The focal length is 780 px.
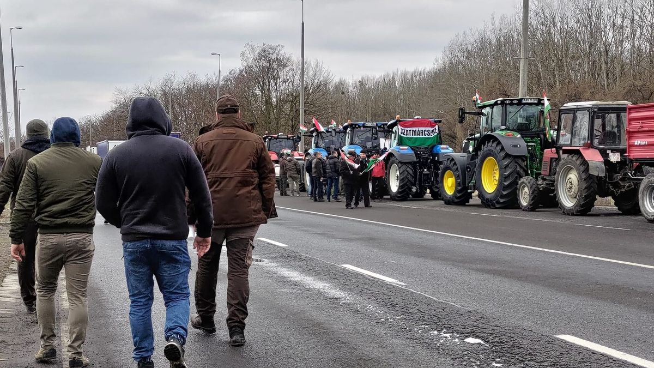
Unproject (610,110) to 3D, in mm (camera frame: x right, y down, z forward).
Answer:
(6202, -1612, 17141)

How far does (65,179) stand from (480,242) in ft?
27.1

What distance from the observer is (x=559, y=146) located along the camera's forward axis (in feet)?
59.7

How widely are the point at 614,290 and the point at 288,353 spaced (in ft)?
12.8

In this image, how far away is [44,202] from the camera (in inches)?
225

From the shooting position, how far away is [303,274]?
9.58m

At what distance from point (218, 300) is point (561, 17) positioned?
151 feet

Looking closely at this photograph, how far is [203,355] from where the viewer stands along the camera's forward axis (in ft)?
18.9

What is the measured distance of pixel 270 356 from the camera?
18.5ft

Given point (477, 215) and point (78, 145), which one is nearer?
point (78, 145)

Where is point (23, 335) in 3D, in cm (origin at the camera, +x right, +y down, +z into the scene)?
(-255, 128, 659)

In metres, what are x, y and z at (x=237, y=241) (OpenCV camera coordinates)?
(-0.70, 0.45, 6.14)

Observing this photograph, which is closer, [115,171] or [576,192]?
[115,171]

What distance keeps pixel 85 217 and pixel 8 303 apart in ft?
9.45

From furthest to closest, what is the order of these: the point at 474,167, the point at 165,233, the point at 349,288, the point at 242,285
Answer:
the point at 474,167, the point at 349,288, the point at 242,285, the point at 165,233

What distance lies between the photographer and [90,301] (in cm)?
809

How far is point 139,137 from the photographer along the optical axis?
5.18 meters

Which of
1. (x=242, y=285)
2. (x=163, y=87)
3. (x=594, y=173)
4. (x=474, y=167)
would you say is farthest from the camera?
(x=163, y=87)

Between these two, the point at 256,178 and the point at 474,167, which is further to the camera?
the point at 474,167

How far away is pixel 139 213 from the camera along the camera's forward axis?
5117mm

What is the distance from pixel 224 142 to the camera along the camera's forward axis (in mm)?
6188

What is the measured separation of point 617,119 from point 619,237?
503cm

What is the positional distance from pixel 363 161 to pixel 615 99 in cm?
1275
